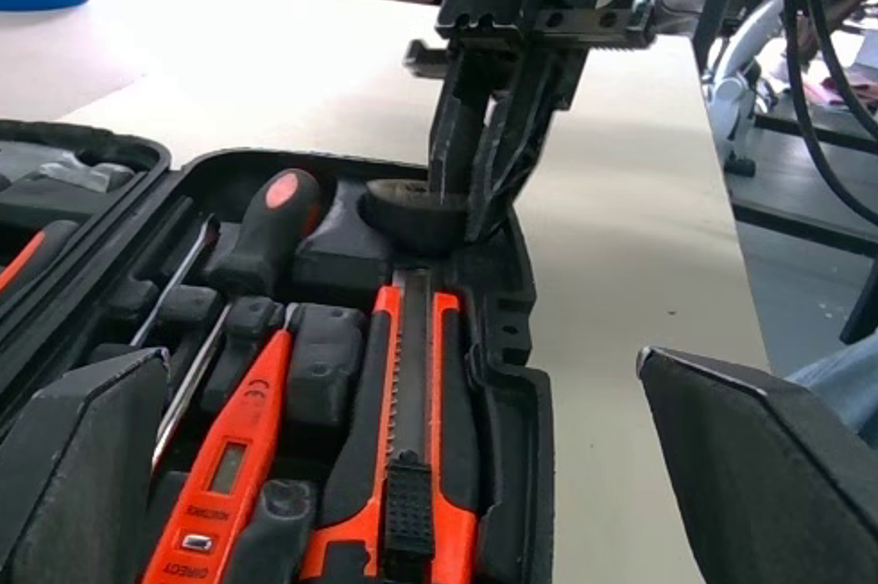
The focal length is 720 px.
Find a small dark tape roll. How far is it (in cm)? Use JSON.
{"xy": [414, 212], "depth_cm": 26.9}
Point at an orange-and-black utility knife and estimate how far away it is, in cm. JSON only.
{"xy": [404, 479], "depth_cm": 17.2}
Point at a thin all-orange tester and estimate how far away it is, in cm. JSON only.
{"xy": [215, 489], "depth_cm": 16.6}
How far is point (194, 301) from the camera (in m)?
0.226
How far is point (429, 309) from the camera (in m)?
0.239
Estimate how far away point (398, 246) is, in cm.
27.0
